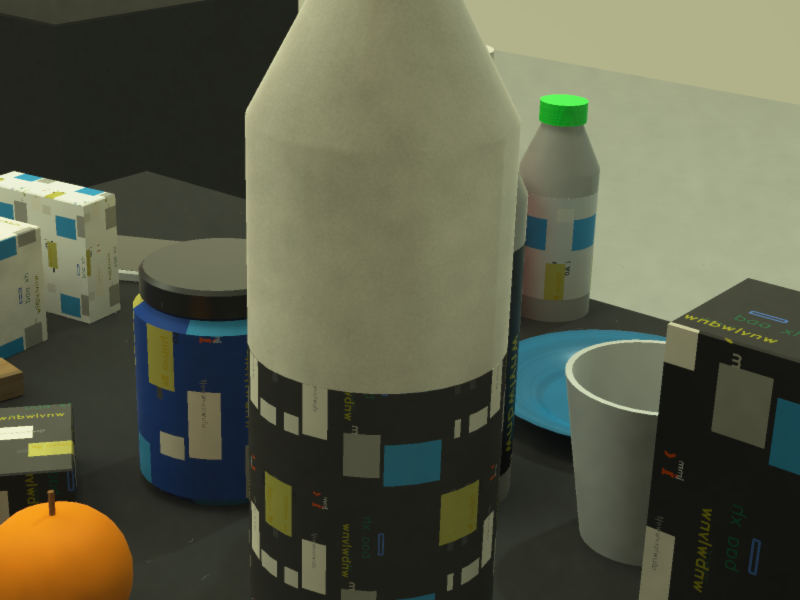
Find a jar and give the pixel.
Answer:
[194, 370]

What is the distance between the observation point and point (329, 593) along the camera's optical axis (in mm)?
472

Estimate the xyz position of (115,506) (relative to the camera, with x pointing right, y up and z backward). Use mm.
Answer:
(-136, -98, -680)

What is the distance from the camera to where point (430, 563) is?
47.0cm

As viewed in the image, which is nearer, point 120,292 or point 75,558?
point 75,558

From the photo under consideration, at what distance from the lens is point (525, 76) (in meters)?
5.678

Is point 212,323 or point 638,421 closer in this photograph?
point 638,421

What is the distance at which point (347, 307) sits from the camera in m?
0.433

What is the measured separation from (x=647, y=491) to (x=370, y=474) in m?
0.208

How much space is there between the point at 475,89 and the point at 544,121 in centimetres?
46.0

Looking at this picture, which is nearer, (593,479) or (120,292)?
(593,479)

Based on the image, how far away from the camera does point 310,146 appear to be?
1.375 feet

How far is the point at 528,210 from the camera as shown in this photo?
2.933 feet

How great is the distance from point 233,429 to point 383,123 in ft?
0.923

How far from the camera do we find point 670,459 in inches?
20.31

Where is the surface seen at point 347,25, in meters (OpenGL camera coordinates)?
(-0.015, 0.081, -0.421)

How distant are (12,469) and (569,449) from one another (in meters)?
0.284

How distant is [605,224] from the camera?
3956 millimetres
